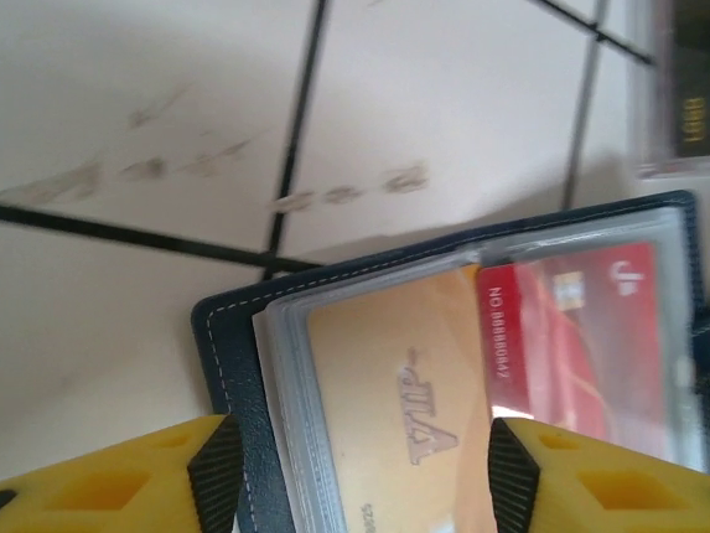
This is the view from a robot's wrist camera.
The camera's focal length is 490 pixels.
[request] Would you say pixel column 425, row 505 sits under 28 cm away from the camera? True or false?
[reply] True.
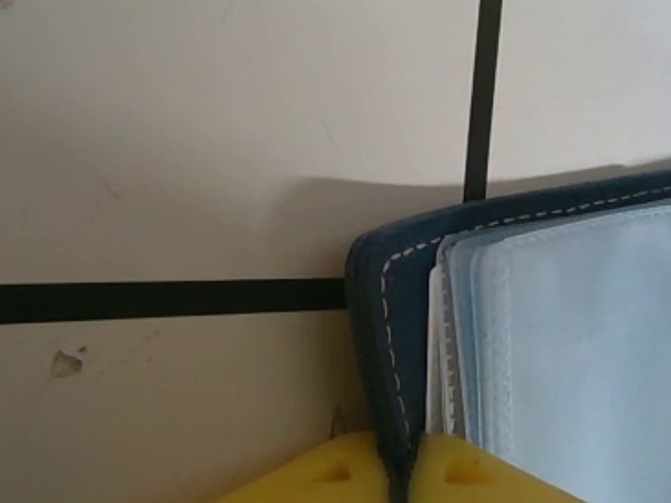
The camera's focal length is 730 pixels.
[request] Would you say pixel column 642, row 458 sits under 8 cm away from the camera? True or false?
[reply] False.
